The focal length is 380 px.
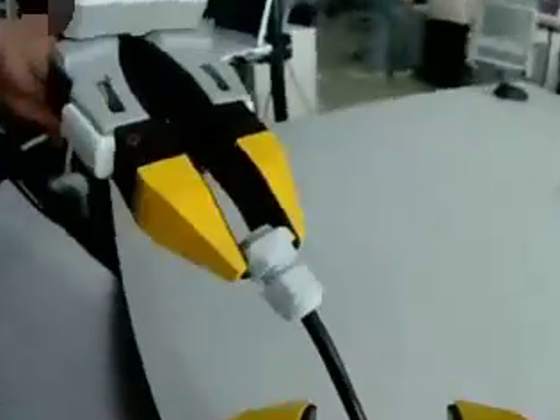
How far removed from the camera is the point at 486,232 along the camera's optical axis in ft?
1.296

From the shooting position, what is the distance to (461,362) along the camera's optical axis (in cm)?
26.3

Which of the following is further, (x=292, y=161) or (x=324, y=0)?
(x=324, y=0)

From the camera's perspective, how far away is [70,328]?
0.295 meters

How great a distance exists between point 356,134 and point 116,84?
55.2 cm

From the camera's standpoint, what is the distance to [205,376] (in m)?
0.285

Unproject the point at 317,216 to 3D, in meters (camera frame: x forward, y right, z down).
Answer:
(0.452, 0.045, 0.008)

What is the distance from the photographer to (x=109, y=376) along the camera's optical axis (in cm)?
28.8

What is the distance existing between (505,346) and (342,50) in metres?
4.770

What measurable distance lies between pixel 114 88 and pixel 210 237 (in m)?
0.077

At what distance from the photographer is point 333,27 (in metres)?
4.910

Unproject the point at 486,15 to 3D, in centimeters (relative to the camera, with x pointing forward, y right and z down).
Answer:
(224.6, 145.7, -151.0)

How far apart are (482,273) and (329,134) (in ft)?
1.286

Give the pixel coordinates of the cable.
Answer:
[351,395]

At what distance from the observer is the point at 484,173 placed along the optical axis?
0.508 m

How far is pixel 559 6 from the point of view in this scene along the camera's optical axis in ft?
8.055

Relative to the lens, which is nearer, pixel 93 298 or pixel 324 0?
pixel 93 298

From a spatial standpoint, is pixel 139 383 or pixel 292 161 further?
pixel 292 161
